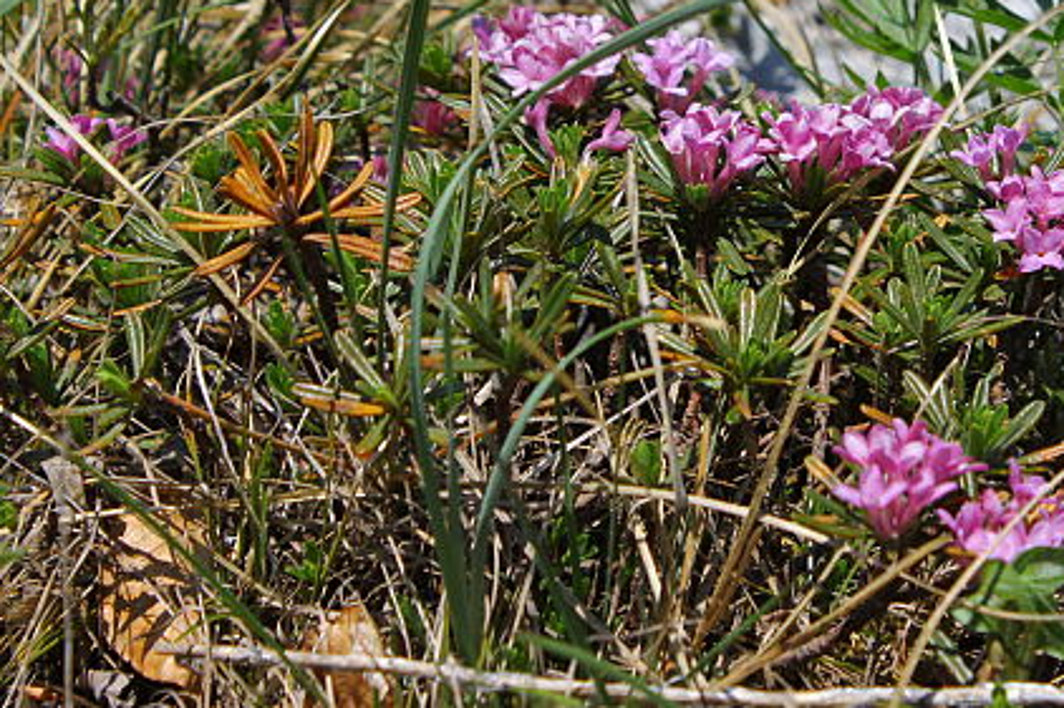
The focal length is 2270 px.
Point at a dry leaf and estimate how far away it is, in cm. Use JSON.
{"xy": [150, 595], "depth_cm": 53.2}
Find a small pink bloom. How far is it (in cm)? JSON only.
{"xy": [850, 134], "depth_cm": 54.8}
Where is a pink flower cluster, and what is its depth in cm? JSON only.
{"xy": [934, 477], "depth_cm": 48.7}
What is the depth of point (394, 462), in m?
0.526
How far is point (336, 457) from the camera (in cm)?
54.0
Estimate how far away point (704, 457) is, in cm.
52.7
